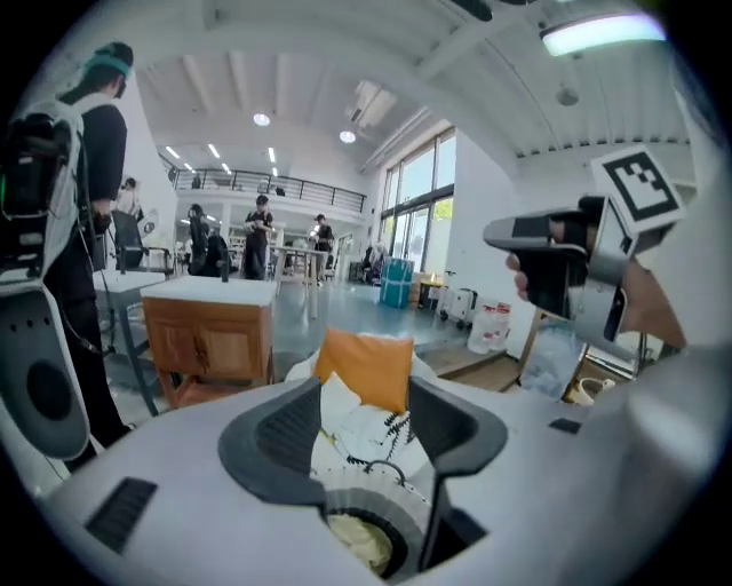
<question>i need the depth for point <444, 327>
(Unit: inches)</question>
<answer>Approximately 89.6 in.</answer>
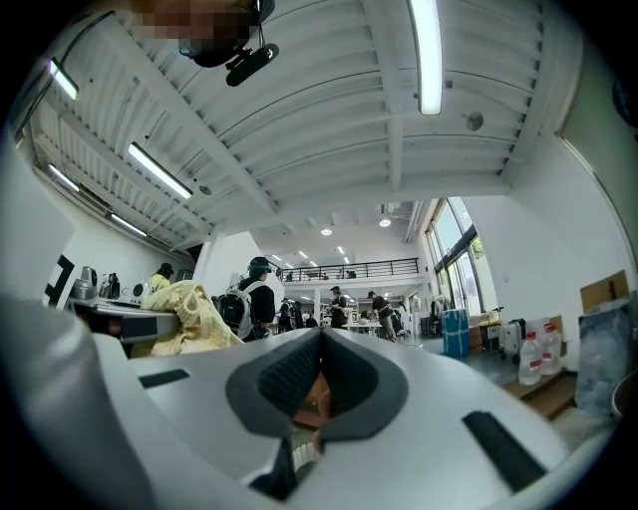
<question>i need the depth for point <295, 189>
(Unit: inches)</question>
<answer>Approximately 87.1 in.</answer>
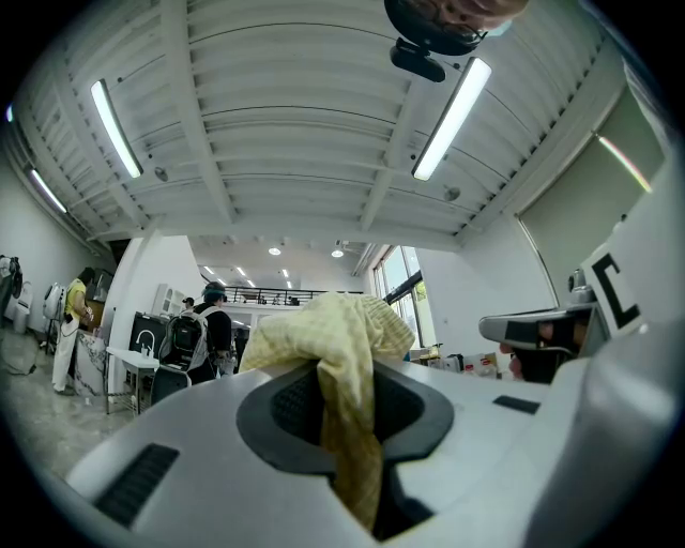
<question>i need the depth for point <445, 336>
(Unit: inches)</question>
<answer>Approximately 118.5 in.</answer>
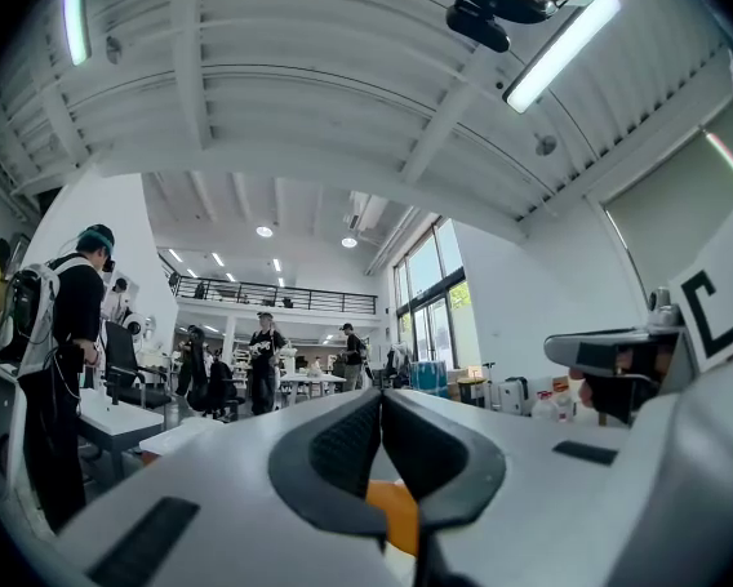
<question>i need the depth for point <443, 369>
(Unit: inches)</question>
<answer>Approximately 114.1 in.</answer>
